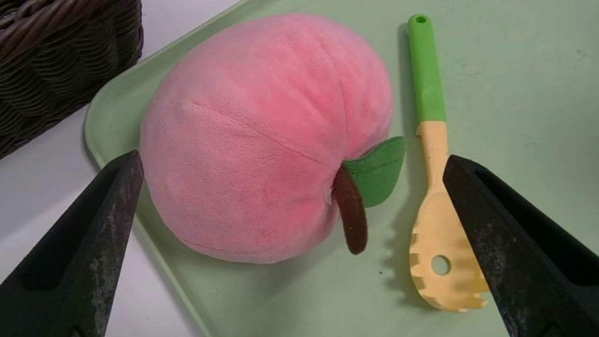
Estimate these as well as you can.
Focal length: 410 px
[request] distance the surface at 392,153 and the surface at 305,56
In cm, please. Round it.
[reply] Approx. 6 centimetres.
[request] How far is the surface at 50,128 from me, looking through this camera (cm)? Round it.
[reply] Approx. 24 centimetres.
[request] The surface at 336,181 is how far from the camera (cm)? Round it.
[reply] Approx. 17 centimetres.
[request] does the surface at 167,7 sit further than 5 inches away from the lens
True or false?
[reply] True.
